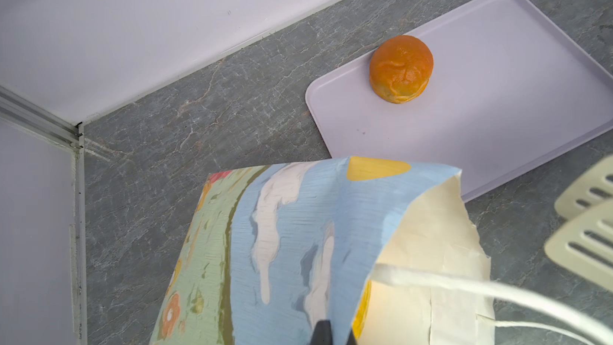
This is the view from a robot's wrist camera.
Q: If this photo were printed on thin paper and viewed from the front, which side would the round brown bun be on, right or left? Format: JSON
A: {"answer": "right"}
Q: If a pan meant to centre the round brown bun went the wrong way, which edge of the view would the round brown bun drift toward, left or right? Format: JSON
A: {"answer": "right"}
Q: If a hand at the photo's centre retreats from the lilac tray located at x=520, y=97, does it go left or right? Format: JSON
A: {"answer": "left"}
